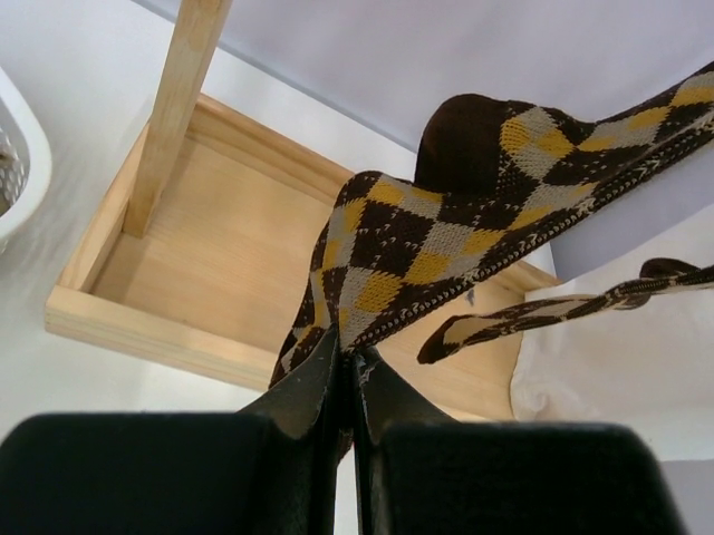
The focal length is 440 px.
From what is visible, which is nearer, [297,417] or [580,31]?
[297,417]

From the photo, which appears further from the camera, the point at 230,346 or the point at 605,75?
the point at 605,75

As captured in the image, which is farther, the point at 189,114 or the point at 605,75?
the point at 605,75

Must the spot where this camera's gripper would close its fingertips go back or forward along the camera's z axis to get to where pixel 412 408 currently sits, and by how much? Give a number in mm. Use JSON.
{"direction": "back", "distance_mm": 68}

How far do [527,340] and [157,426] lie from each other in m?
0.59

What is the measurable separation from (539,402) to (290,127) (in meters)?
0.43

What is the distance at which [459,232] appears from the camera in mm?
131

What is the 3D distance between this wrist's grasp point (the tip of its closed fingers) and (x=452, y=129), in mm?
80

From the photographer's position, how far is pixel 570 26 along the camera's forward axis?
50.3 cm

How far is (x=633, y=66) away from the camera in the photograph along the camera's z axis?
0.54 meters

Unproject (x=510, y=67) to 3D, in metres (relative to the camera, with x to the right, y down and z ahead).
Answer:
(0.194, -0.259, 0.549)

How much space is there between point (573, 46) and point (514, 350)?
1.244 feet

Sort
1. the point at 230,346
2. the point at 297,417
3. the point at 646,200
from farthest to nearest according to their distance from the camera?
the point at 646,200 → the point at 230,346 → the point at 297,417

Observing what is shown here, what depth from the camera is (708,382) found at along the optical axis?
14.52 inches

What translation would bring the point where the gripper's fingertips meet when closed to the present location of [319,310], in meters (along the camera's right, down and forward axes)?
(-0.009, -0.007, -0.005)

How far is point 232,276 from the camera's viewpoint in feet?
1.28

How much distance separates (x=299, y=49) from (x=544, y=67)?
0.31 m

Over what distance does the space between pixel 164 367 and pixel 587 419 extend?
401 mm

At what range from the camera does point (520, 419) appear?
49.5 centimetres

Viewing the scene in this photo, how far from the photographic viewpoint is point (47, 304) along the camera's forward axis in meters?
0.27

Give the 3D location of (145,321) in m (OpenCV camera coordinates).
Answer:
(-0.141, 0.034, 0.290)

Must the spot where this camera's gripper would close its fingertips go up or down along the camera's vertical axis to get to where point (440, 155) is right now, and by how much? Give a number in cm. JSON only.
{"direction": "up", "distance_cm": 6.1}

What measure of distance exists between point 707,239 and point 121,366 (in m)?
0.55

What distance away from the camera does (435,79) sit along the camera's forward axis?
57.0cm

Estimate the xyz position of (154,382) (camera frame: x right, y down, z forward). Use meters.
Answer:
(-0.150, 0.083, 0.323)

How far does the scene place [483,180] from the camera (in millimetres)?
142

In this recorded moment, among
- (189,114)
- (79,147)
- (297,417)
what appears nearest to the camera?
(297,417)
